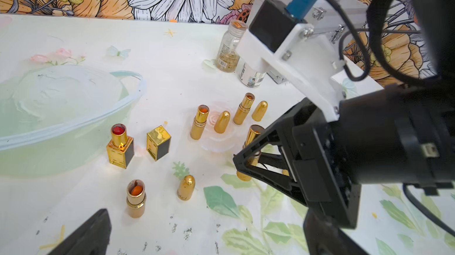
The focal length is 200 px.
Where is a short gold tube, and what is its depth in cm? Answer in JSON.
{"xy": [199, 123], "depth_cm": 28.8}
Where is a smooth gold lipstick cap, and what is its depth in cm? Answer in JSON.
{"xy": [220, 126], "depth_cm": 32.6}
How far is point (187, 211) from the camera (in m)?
0.244
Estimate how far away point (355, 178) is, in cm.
12.8
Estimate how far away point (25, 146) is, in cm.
24.7
